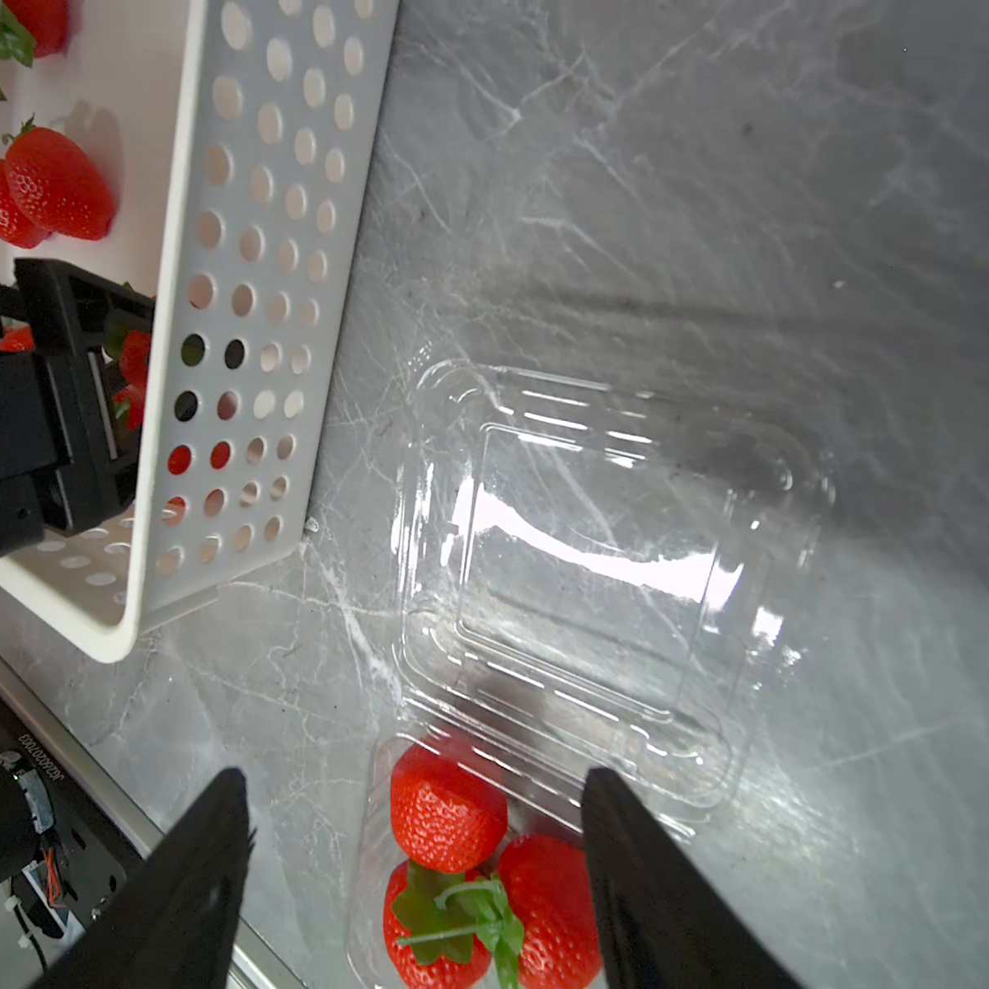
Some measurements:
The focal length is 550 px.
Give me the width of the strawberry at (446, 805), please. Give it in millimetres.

36 mm

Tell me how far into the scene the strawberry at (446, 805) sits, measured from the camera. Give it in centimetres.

16.6 cm

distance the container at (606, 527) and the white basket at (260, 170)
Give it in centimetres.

13.9 cm

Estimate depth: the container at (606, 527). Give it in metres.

0.170 m

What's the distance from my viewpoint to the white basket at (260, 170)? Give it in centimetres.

15.5 cm

